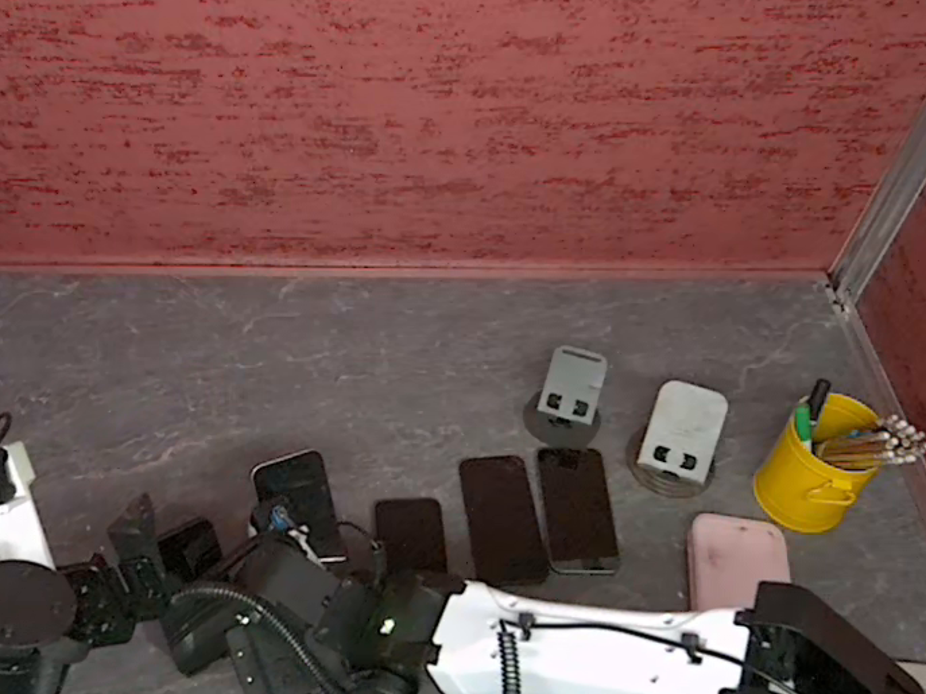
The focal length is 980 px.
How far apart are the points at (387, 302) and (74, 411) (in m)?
0.397
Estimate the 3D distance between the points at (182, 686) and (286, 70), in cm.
62.7
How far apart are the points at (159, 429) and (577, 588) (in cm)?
47.6
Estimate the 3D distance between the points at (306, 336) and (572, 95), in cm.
40.8
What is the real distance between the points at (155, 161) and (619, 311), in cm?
58.7
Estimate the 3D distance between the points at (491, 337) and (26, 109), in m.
0.593
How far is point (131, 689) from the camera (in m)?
0.895
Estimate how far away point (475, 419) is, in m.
1.096
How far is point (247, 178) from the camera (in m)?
1.150
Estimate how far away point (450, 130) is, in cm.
109.1
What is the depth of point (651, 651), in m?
0.508
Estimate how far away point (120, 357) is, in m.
1.156
